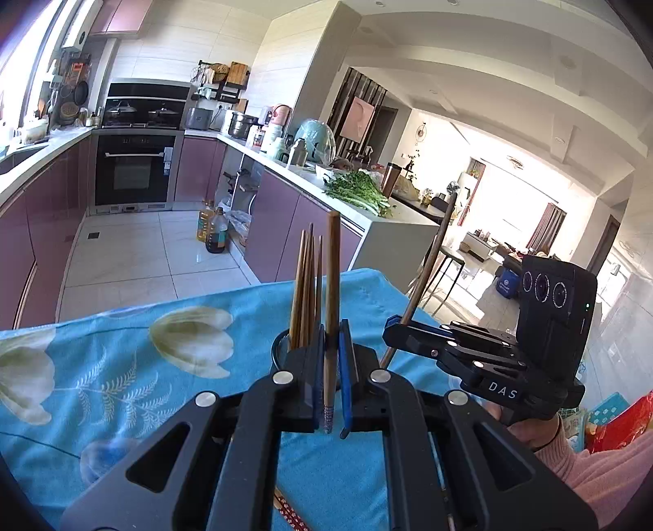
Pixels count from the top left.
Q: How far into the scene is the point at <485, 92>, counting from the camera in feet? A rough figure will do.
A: 7 feet
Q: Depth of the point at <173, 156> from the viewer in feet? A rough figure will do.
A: 6 feet
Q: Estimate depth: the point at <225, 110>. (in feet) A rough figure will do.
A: 7 feet
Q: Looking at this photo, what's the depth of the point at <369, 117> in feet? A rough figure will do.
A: 12 feet
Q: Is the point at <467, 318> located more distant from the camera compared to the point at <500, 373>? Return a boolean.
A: true
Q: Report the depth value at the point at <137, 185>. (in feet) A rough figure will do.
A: 5 feet
